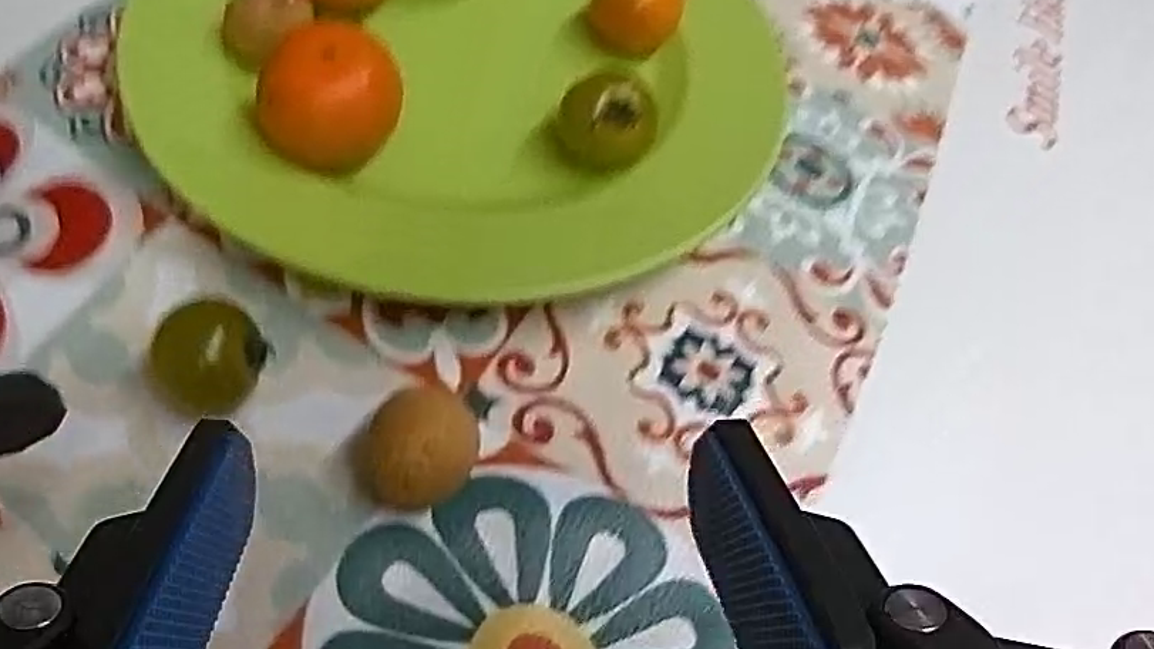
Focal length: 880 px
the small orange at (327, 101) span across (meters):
0.040
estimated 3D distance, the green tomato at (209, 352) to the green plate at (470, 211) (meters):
0.084
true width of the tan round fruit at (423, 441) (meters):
0.026
